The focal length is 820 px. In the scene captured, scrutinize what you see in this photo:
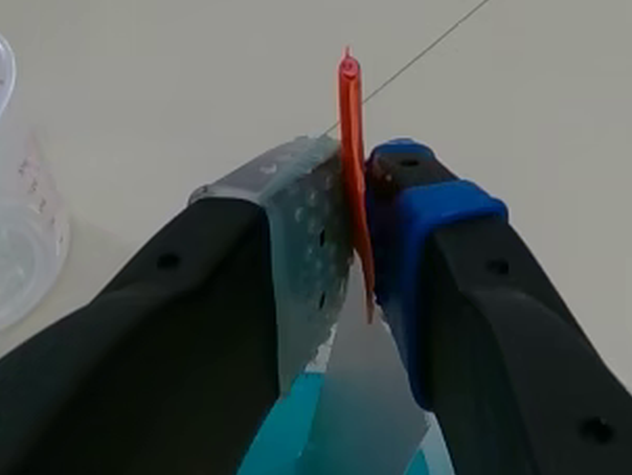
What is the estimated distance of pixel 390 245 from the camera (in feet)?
0.36

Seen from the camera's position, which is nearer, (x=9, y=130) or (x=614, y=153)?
(x=9, y=130)

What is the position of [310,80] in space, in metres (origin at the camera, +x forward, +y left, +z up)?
(0.371, 0.002, 0.071)

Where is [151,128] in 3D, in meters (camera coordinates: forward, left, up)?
(0.365, 0.070, 0.048)

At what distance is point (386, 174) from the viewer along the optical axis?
0.12m

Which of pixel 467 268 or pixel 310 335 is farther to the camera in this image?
pixel 310 335

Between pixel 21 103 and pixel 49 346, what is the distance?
1.079ft

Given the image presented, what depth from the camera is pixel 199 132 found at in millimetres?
360

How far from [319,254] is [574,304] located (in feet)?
0.66

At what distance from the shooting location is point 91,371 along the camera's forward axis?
7.5 centimetres

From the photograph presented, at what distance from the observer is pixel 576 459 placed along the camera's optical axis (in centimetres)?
6.2

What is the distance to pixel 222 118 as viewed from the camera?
0.36 m

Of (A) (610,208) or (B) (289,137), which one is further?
(B) (289,137)

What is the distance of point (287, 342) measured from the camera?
11.3 centimetres

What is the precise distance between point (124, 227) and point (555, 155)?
0.579 ft

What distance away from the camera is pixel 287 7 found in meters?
0.40

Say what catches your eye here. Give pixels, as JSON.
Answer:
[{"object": "plate", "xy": [369, 413]}]

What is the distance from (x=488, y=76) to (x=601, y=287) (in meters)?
0.12
